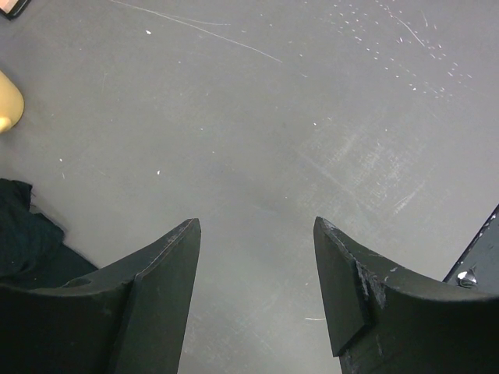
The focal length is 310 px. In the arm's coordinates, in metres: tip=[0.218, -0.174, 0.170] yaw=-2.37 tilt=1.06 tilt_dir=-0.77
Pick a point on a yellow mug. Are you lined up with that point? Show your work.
Yellow mug: pixel (11, 97)
Spot straight below the gripper: (264, 236)
Error right in the picture ~ -0.257 m
Error up in the picture ~ 0.137 m
Picture right, in the arm's axes = (cos(yaw), sin(yaw)) = (cos(-2.37), sin(-2.37)) = (-0.717, -0.697)
Picture up, in the arm's axes = (-sin(yaw), cos(yaw)) = (0.697, -0.717)
Move = error right * picture right + error up * picture up = -0.257 * (-0.717, -0.697) + 0.137 * (0.697, -0.717) = (0.280, 0.081) m
New position = tip + move = (0.218, -0.174) + (0.280, 0.081) = (0.498, -0.093) m
Distance to move = sqrt(0.280**2 + 0.081**2) = 0.291 m
Lined up (within 0.02 m)? 0.291 >= 0.02, so no
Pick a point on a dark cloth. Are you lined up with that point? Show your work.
Dark cloth: pixel (30, 238)
Spot straight below the gripper: (264, 236)
Error right in the picture ~ -0.218 m
Error up in the picture ~ -0.004 m
Picture right, in the arm's axes = (cos(yaw), sin(yaw)) = (cos(-2.37), sin(-2.37)) = (-0.717, -0.697)
Picture up, in the arm's axes = (-sin(yaw), cos(yaw)) = (0.697, -0.717)
Move = error right * picture right + error up * picture up = -0.218 * (-0.717, -0.697) + (-0.004) * (0.697, -0.717) = (0.154, 0.155) m
New position = tip + move = (0.218, -0.174) + (0.154, 0.155) = (0.372, -0.019) m
Distance to move = sqrt(0.154**2 + 0.155**2) = 0.218 m
Lined up (within 0.02 m)? 0.218 >= 0.02, so no
